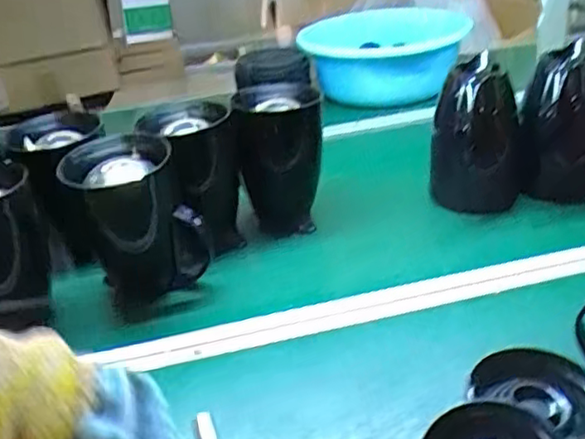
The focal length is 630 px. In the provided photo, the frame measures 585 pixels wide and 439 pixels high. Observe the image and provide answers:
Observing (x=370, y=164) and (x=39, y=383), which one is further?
(x=370, y=164)

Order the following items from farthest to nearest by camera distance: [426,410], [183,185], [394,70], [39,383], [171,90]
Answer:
1. [171,90]
2. [394,70]
3. [183,185]
4. [426,410]
5. [39,383]

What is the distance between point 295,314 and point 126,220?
0.237 meters

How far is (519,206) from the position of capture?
0.946 meters

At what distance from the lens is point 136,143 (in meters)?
0.785

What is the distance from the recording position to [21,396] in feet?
0.669

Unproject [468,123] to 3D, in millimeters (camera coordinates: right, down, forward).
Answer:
(238, -131, 846)

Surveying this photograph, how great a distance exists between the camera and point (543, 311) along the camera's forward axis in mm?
693

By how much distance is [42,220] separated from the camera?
0.744 m

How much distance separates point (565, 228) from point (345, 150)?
0.350 meters

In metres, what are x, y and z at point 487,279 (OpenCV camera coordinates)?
(0.239, 0.074, 0.766)

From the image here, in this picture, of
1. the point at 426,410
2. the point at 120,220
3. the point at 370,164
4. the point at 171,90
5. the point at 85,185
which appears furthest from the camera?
the point at 171,90

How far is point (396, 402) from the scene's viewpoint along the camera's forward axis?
614mm

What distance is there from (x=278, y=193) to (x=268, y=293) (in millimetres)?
195

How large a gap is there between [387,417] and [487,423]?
0.346 feet

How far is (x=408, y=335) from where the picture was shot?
27.49 inches

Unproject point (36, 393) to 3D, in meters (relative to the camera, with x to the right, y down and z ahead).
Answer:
(-0.085, 0.058, 0.208)

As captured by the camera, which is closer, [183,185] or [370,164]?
[183,185]

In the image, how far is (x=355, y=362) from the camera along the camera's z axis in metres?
0.670

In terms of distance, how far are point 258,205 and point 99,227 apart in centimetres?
30.2

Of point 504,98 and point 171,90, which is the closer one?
point 504,98

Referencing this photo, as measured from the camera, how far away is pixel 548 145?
3.013ft

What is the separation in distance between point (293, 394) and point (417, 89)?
35.80 inches
